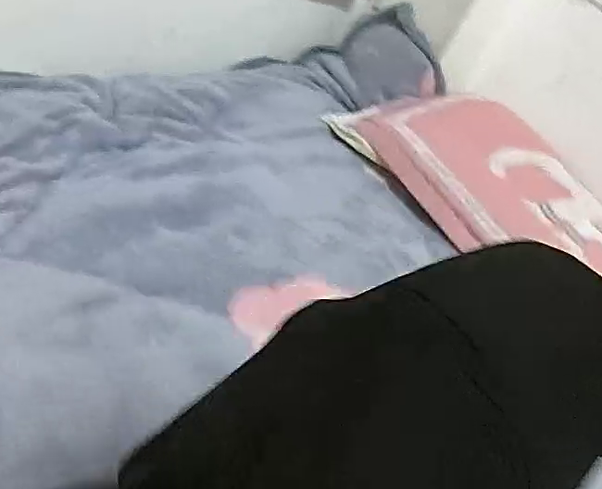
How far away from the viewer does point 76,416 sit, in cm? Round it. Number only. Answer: 35
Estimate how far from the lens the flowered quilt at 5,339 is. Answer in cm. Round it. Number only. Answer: 37
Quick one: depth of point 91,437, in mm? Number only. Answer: 342
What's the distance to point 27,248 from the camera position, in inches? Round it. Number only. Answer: 18
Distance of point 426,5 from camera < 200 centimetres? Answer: Yes
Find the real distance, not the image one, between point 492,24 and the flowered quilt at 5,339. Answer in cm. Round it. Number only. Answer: 98
